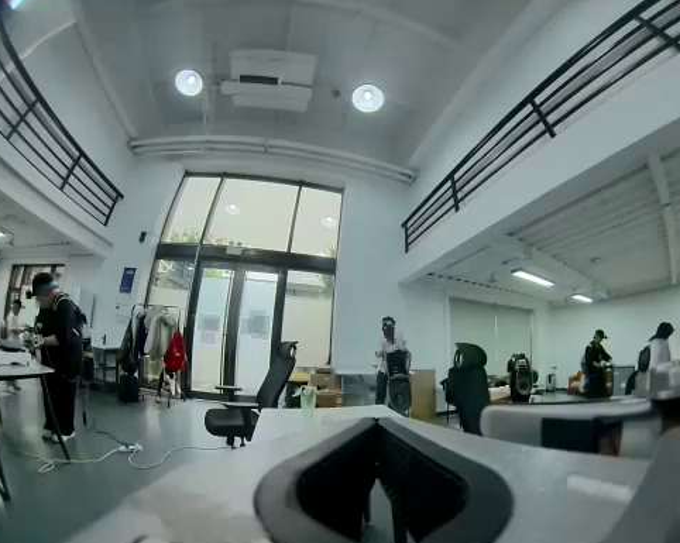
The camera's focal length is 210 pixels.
Question: How far off is the greenish cup near (306,397) from whoever took this picture in m?
Answer: 0.95 m

Question: is the camera less than 8 m away from point (505,346)
Reply YES or NO.
Answer: YES

Question: Give the 3D distance separating point (505,346) and the greenish cup near (306,397). (in m)
Answer: 5.17 m

Question: At what distance from the camera does point (289,265) appear in m?
Answer: 3.97 m

Question: Say the depth of point (412,275). (in m)
Answer: 3.55 m

Question: Compute the depth of point (457,332) in camera coordinates. (in m)
Answer: 3.83 m

Question: How far does point (277,258) lie from the point of view of this shot in m?
Answer: 3.97 m

Question: Which one's further back, point (478,392) or point (416,193)?
Answer: point (416,193)

